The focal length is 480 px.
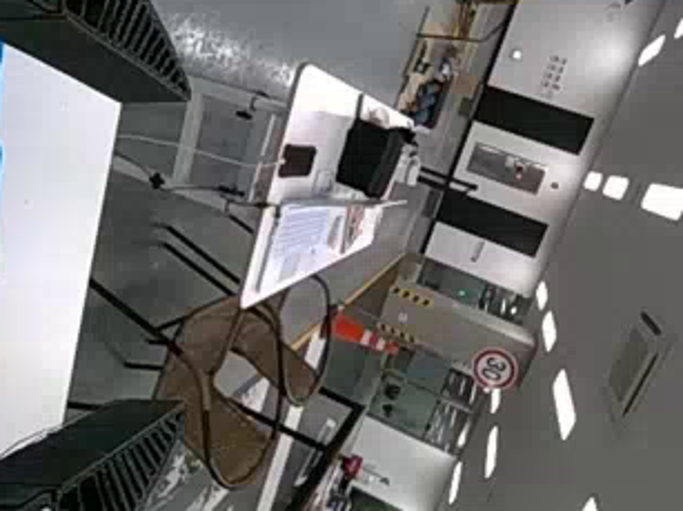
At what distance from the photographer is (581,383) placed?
15.691 feet

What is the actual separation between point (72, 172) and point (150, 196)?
1.43m

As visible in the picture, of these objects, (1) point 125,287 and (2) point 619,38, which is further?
(2) point 619,38

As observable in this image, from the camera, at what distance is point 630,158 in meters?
6.02

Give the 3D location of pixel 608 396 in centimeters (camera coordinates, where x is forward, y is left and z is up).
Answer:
(399.5, -230.0, -122.1)

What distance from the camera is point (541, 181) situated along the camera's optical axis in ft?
27.84

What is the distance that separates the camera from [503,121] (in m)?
8.47

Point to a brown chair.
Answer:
(216,432)

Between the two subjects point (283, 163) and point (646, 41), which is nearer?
point (283, 163)

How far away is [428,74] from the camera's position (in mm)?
4786

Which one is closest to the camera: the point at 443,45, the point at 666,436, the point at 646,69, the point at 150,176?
the point at 150,176

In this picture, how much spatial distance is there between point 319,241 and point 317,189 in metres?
0.21

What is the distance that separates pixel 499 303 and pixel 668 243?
17.138 ft

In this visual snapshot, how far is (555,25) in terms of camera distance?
7932mm

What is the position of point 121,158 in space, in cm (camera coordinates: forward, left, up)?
(129.8, 57.7, 25.5)

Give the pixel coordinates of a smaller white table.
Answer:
[303, 123]

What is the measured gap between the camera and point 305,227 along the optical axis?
1373mm

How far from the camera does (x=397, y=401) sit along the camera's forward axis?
33.940 ft

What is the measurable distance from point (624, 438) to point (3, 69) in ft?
13.68
